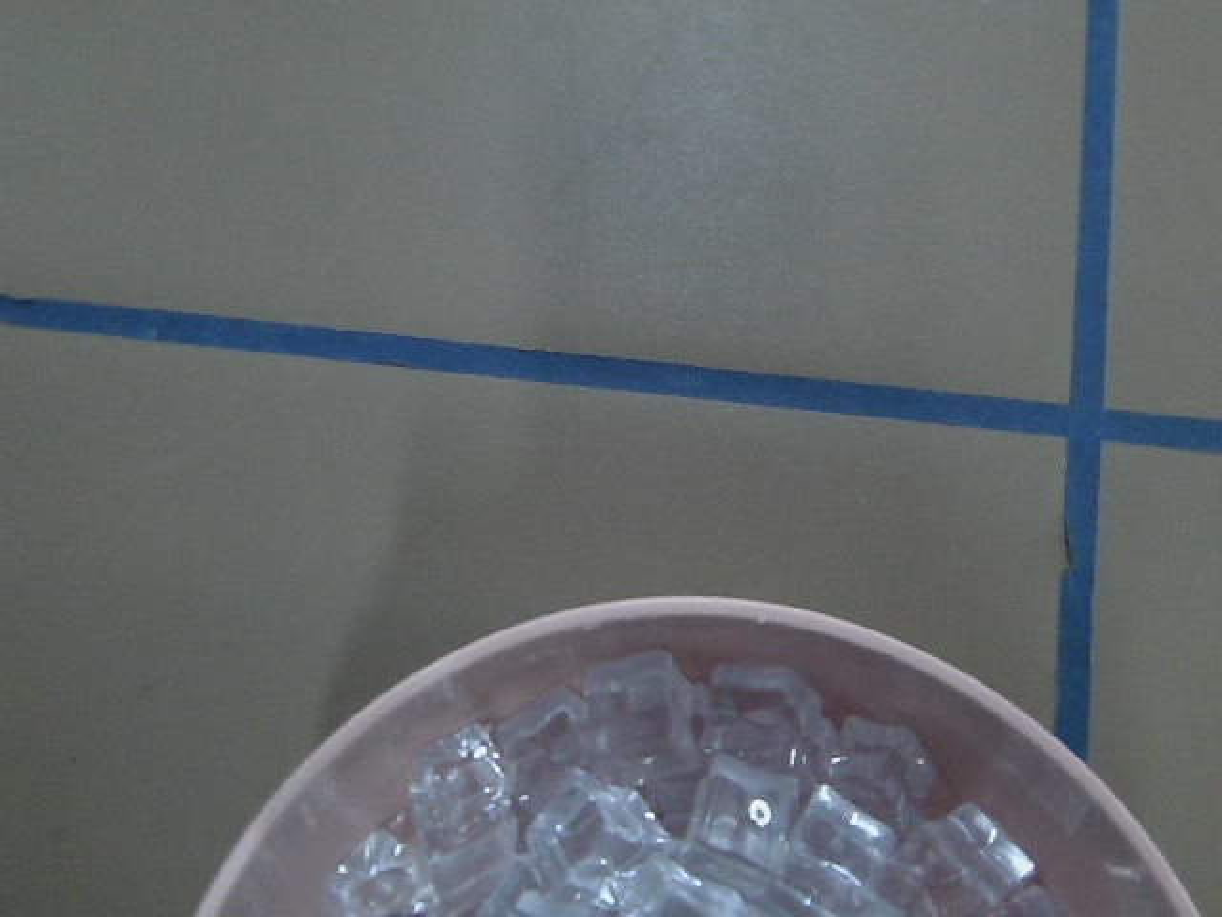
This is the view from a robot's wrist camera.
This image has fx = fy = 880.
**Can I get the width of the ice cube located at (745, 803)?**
around 2.2 cm

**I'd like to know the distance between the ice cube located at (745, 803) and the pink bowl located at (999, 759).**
around 5.6 cm

